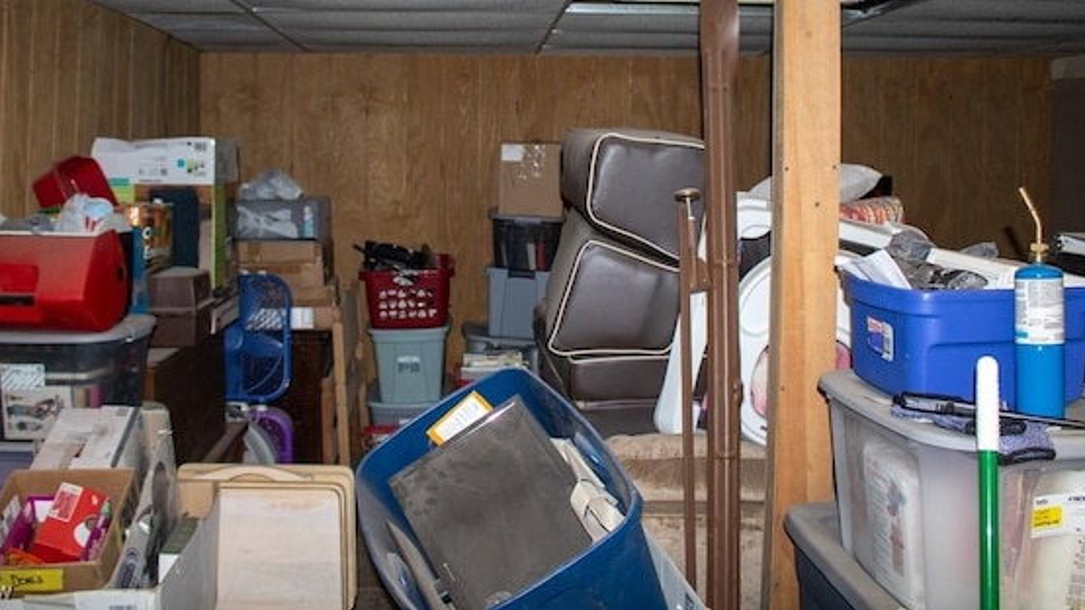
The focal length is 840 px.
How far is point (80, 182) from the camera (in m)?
2.94
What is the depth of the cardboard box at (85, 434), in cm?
214.6
